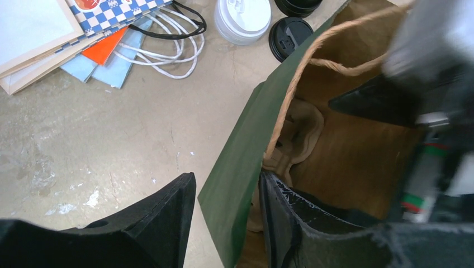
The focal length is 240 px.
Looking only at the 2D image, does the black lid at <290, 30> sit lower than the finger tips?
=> No
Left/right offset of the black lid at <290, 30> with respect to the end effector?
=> Right 0.096 m
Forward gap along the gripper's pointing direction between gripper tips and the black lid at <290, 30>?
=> Approximately 0.342 m
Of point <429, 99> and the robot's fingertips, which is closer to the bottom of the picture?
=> The robot's fingertips
